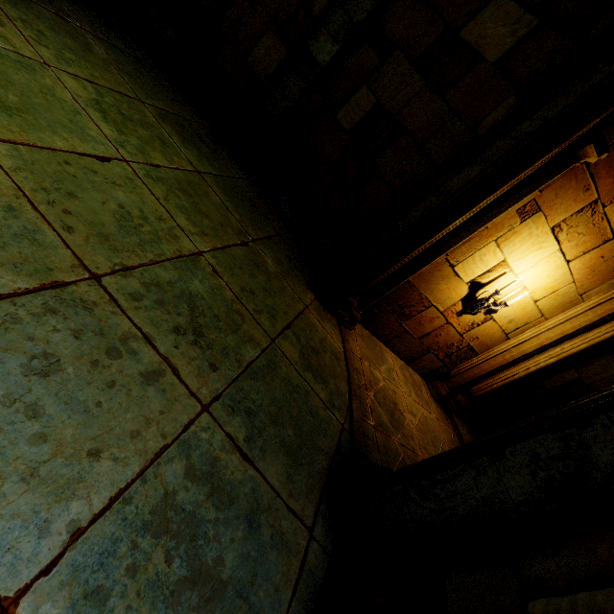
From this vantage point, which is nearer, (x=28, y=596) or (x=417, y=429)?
(x=28, y=596)

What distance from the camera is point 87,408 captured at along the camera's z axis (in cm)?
154

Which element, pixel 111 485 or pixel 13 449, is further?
pixel 111 485

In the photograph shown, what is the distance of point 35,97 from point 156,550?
3416mm

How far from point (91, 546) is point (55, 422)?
1.80ft

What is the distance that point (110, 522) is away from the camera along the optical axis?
1.36 meters

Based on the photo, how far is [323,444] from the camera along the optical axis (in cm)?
273

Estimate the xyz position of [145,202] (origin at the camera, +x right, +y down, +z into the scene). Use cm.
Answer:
(-148, -95, 280)

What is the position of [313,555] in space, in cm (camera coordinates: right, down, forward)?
(4, 163, 202)

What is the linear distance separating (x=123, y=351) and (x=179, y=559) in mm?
1129

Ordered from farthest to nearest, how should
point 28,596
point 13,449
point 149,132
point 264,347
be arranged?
point 149,132 > point 264,347 > point 13,449 > point 28,596

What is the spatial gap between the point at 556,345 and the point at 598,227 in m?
2.15

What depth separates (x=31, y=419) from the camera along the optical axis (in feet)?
4.44

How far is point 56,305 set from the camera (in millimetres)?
1709

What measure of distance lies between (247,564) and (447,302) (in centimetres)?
463

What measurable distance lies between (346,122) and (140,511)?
5771 mm

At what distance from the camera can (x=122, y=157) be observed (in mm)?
2932

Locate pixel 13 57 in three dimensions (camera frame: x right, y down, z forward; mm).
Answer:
(-2487, -2121, 2605)

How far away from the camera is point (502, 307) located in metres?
4.96

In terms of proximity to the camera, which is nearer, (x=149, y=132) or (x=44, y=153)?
(x=44, y=153)

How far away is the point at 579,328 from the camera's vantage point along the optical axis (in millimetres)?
5164

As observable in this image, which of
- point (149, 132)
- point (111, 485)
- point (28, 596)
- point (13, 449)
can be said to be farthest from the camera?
point (149, 132)

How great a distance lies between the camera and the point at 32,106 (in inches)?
96.0
